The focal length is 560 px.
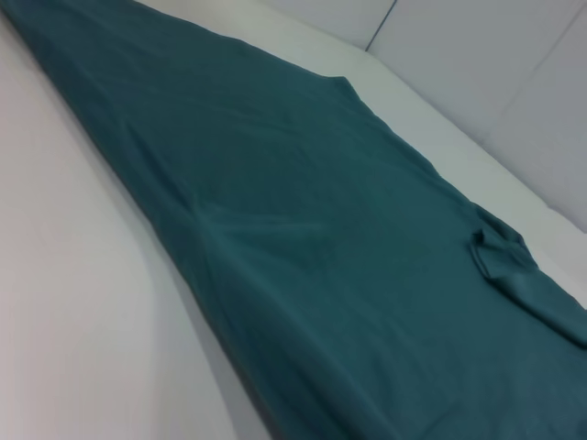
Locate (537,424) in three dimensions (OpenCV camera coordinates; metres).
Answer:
(0.166, 0.134, 0.377)

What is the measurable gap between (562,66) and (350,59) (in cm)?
39.3

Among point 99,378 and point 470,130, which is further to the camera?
point 470,130

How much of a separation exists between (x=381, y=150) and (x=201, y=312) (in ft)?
1.526

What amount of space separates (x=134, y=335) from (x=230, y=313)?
0.182 feet

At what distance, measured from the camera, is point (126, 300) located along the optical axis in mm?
283

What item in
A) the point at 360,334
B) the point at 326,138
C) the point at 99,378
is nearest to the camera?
the point at 99,378

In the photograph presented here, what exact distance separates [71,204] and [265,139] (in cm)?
25.3

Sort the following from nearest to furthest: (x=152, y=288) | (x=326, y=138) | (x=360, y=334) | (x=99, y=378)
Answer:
1. (x=99, y=378)
2. (x=152, y=288)
3. (x=360, y=334)
4. (x=326, y=138)

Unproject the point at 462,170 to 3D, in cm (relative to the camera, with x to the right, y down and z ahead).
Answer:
(26.9, -8.3, 86.3)

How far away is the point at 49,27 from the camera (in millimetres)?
494

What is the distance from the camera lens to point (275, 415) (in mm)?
275

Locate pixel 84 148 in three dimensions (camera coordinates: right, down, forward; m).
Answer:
(-0.135, -0.051, 0.374)

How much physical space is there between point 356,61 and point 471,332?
0.832 meters

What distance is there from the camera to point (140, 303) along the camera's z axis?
0.936ft

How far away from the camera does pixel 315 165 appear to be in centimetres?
55.4

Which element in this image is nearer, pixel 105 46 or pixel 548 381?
pixel 548 381

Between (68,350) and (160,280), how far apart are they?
7.4cm

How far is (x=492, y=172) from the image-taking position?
964 millimetres

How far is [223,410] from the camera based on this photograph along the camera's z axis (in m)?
0.260

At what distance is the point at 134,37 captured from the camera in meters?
0.589

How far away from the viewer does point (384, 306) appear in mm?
398

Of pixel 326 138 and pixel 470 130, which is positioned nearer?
pixel 326 138
